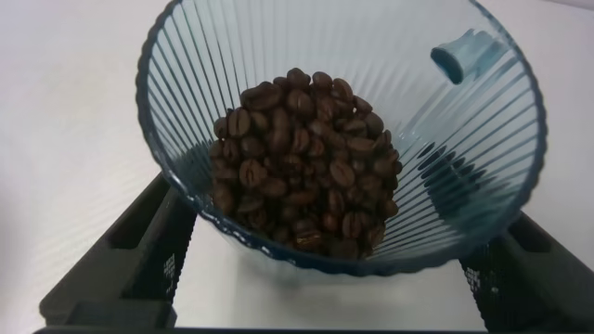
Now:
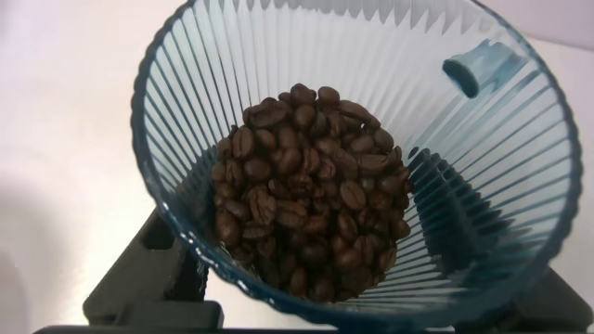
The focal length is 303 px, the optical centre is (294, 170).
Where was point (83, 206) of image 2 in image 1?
[30, 182]
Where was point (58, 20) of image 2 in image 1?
out of view
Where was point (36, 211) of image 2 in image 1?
out of view
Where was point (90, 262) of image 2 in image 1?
[38, 245]
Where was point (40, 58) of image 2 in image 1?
out of view
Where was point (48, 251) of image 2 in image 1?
out of view
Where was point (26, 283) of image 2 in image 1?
out of view
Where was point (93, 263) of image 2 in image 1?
[41, 247]
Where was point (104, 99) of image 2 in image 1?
[58, 63]
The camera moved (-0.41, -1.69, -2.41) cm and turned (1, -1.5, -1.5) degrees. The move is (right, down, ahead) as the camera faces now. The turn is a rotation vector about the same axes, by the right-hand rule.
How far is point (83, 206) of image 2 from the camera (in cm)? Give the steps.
In image 1: (30, 182)
Lens distortion: small
Corrected for the turn = (30, 182) rotated by (-1, 1.5, 1.5) degrees = (43, 180)
Disparity in x = 43 - 83 = -40 px
Pixels from centre = 43 - 294 = -251 px
Depth = (focal length * move right - pixels from centre * move ahead) / disparity = (303 * (-0.41) - (-251) * (-2.41)) / (-40) = (-124.23 - 604.91) / (-40) = -729.14 / (-40) = 18.2 cm
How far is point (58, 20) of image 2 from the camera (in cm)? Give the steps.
In image 1: out of view, so can't triangulate
Estimated depth ≈ 25.3 cm
